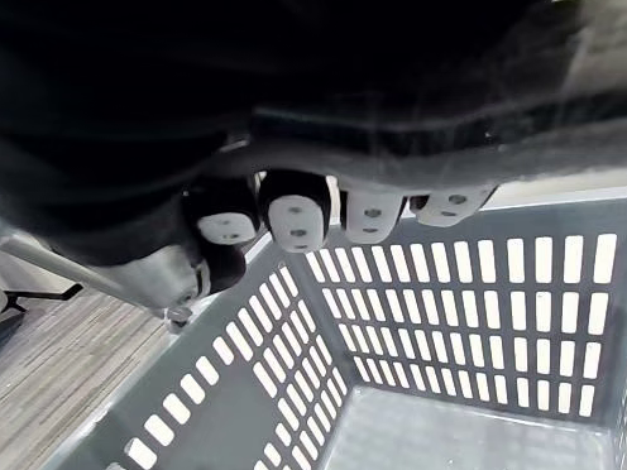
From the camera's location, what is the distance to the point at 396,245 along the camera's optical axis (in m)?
0.28

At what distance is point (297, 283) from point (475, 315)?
0.14 meters

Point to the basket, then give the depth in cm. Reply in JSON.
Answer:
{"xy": [464, 312], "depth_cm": 28.2}

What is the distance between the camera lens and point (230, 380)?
261mm

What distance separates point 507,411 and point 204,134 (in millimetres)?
350

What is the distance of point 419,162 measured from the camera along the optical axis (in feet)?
0.21

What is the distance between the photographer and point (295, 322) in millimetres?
319

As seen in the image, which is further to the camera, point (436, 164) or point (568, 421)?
point (568, 421)

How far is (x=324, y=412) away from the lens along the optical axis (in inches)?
13.45

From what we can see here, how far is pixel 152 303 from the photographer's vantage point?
0.10 m

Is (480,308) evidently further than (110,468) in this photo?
Yes

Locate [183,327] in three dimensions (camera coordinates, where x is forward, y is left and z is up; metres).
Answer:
(0.239, 0.082, -0.059)

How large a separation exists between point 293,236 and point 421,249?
0.621 ft

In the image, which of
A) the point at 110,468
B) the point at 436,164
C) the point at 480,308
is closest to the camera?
the point at 436,164

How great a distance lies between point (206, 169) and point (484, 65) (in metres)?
0.05

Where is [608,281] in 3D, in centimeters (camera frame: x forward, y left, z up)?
(22.2, -16.8, -2.7)

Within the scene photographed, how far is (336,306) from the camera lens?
34.3 centimetres

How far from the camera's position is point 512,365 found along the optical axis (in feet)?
0.95
